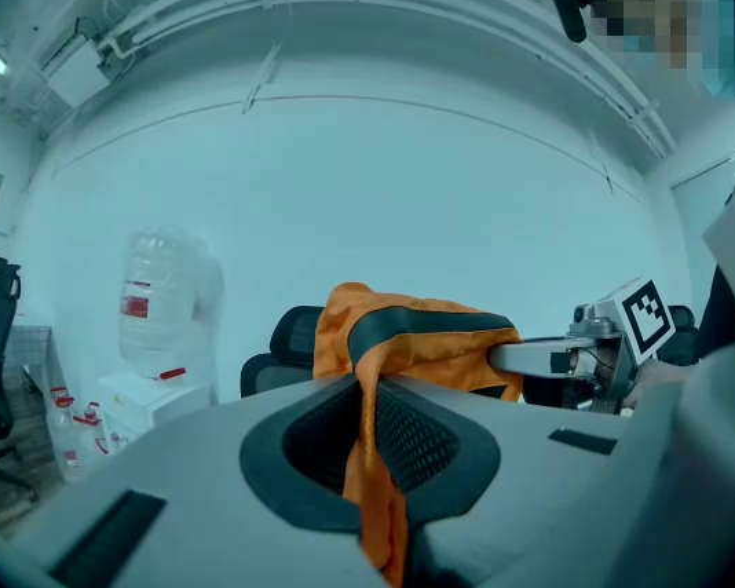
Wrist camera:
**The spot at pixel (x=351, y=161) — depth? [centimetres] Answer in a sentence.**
The spot at pixel (x=351, y=161) is at a depth of 75.0 centimetres.

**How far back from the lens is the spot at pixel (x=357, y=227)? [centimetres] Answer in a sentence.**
Seen from the camera, the spot at pixel (x=357, y=227) lies at a depth of 73.3 centimetres.

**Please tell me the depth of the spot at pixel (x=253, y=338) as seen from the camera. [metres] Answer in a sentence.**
The distance between the lens and the spot at pixel (x=253, y=338) is 0.672 metres.

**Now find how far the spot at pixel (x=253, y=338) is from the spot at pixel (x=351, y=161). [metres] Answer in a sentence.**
The vector from the spot at pixel (x=351, y=161) to the spot at pixel (x=253, y=338) has a length of 0.781 metres.

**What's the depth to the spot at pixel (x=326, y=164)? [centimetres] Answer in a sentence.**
The distance from the camera to the spot at pixel (x=326, y=164) is 74.1 centimetres.

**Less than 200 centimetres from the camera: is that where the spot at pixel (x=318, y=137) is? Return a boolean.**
true

